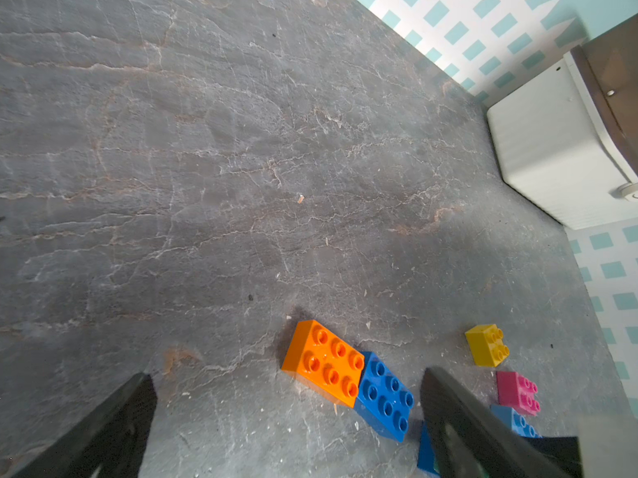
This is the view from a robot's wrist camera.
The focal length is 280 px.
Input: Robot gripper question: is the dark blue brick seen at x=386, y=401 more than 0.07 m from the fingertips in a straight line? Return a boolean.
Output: True
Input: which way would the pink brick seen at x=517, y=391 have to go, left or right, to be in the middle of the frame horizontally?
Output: left
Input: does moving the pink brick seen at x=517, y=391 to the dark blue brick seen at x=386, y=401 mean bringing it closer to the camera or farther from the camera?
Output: closer
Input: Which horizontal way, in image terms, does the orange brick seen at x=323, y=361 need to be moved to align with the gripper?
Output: left
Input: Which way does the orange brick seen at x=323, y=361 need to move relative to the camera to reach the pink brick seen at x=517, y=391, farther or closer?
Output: farther
